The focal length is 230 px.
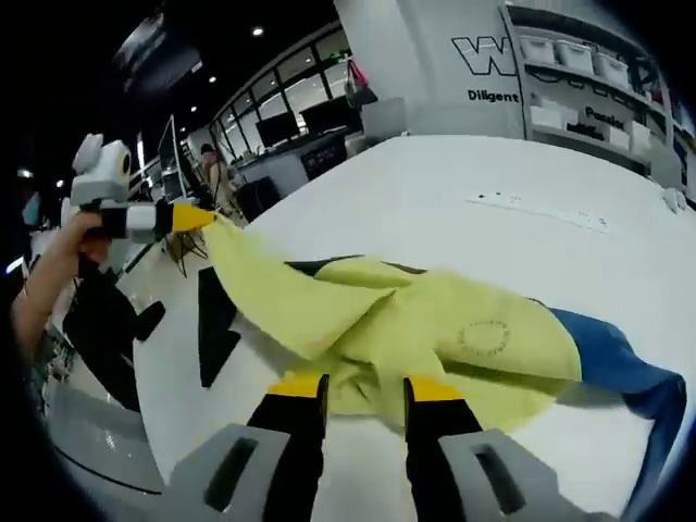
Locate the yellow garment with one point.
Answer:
(435, 326)

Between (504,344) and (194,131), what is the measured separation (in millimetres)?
7028

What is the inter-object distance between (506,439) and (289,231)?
0.42 m

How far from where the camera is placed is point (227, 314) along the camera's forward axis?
266mm

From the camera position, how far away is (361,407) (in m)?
0.15

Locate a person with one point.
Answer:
(207,163)

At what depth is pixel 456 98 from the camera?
1725 millimetres

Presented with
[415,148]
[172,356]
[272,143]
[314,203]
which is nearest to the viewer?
[172,356]

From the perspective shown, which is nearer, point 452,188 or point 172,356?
point 172,356

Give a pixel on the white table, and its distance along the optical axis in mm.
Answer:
(489,228), 264 mm

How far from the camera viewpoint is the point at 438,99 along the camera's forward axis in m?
1.81

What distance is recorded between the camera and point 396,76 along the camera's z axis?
167.4cm

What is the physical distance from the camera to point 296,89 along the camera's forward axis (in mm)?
2975

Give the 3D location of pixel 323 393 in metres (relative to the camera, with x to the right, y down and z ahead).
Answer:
(-0.016, 0.053, 0.090)

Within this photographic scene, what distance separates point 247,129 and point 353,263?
568.3cm

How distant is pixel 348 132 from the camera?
208.1 centimetres

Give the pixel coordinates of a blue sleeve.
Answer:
[614,364]

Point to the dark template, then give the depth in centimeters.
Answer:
[215,315], 26.5 centimeters

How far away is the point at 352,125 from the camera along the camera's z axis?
210.2 centimetres

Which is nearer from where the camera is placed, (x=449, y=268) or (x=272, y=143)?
(x=449, y=268)

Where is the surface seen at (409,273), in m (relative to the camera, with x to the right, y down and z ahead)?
(0.049, 0.002, 0.228)

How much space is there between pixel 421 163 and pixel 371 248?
0.36 m
